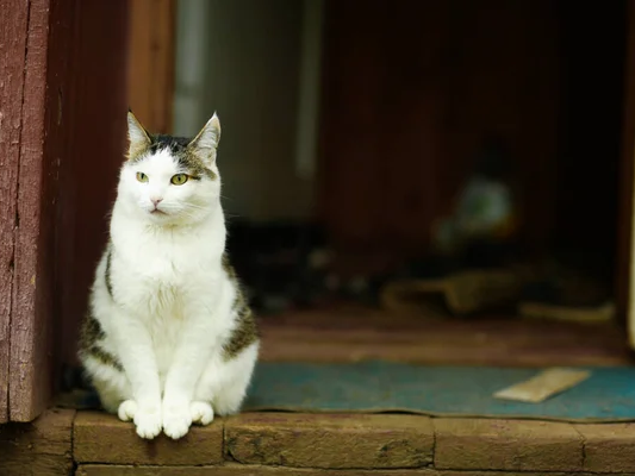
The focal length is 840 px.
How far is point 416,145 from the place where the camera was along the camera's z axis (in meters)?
6.95

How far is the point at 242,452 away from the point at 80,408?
0.55 m

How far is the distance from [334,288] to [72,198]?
9.09ft

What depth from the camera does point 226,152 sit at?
559cm

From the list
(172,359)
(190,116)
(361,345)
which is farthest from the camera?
(190,116)

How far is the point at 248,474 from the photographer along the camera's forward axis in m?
2.58

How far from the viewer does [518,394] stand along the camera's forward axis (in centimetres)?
300

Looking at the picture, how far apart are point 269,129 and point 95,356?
12.5ft

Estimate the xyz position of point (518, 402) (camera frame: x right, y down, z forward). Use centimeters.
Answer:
(70, 57, 291)

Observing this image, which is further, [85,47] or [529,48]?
[529,48]

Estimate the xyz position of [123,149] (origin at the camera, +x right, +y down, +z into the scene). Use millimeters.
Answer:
(-802, -367, 3483)

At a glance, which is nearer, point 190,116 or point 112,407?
point 112,407

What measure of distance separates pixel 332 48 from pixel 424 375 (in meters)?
4.08

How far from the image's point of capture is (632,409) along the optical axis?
9.24 ft

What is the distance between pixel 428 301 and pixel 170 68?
2107 mm

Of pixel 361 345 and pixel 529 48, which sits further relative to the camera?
pixel 529 48

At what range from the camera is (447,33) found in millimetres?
6852

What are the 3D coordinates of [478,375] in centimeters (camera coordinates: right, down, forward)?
(63, 54, 332)

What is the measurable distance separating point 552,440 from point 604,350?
137cm

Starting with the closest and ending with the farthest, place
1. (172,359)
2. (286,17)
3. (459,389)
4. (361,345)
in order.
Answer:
(172,359)
(459,389)
(361,345)
(286,17)

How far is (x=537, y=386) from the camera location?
3.11 m

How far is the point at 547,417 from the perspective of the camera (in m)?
2.71

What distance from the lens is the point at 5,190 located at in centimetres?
245
